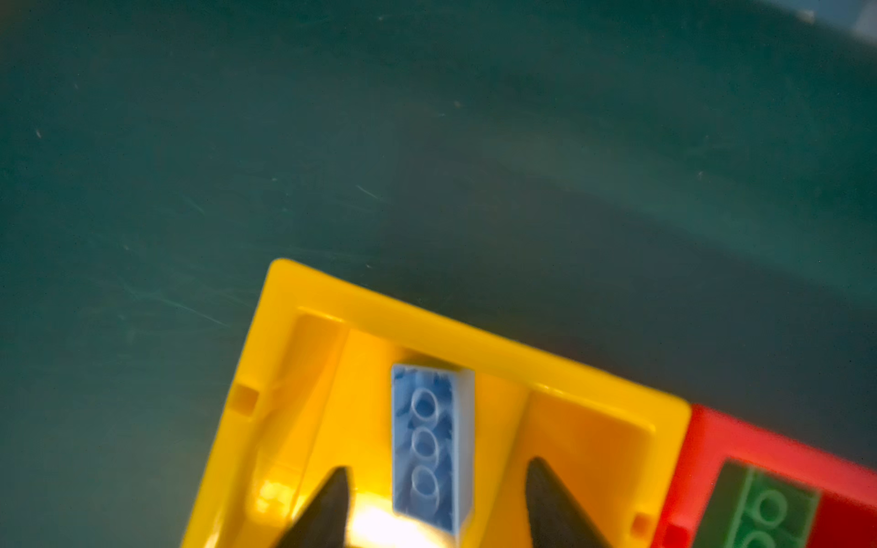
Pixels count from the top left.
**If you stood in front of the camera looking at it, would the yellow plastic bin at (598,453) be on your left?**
Yes

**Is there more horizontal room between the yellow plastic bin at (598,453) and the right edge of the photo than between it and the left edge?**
No

